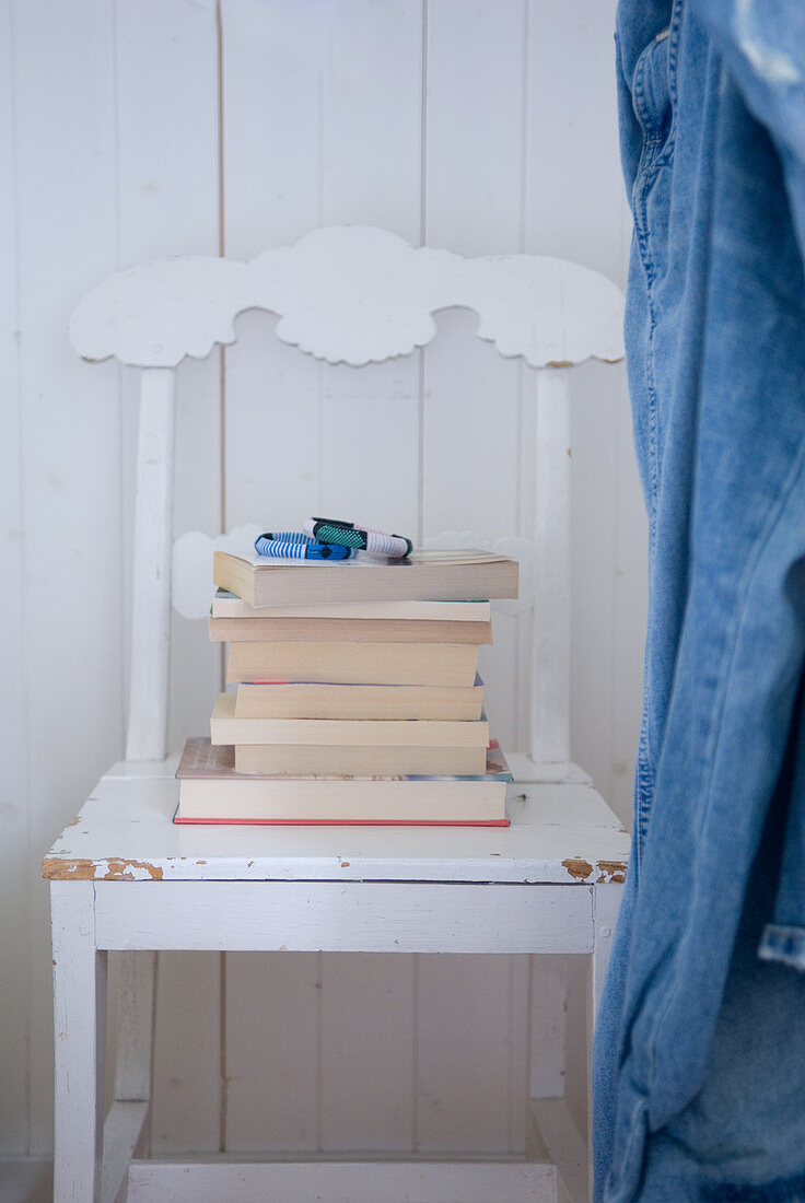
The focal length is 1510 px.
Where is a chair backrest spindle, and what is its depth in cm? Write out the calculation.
Location: (152, 567)
Edge pixels: (144, 758), (159, 369)
Apparent span = sqrt((159 - 144)**2 + (758 - 369)**2) = 389 px
Actual span ~ 30.2 cm
Depth = focal length * actual span / apparent span = 1510 * 30.2 / 389 = 117.2 cm
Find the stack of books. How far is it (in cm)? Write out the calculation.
Location: (351, 693)
Edge pixels: (178, 770), (515, 594)
Apparent span = sqrt((515 - 178)**2 + (770 - 594)**2) = 380 px
Actual span ~ 25.0 cm
Depth = focal length * actual span / apparent span = 1510 * 25.0 / 380 = 99.3 cm
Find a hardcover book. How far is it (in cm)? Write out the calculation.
Location: (335, 794)
Edge pixels: (181, 790), (503, 802)
Apparent span = sqrt((503 - 181)**2 + (802 - 790)**2) = 322 px
Actual span ~ 21.3 cm
Depth = focal length * actual span / apparent span = 1510 * 21.3 / 322 = 99.9 cm
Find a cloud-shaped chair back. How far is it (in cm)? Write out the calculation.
Location: (349, 303)
Edge pixels: (80, 303), (619, 299)
Apparent span = sqrt((619 - 80)**2 + (303 - 299)**2) = 539 px
Actual span ~ 41.6 cm
Depth = focal length * actual span / apparent span = 1510 * 41.6 / 539 = 116.5 cm
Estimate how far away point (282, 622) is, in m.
0.988
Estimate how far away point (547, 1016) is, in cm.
124.2
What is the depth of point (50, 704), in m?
1.271
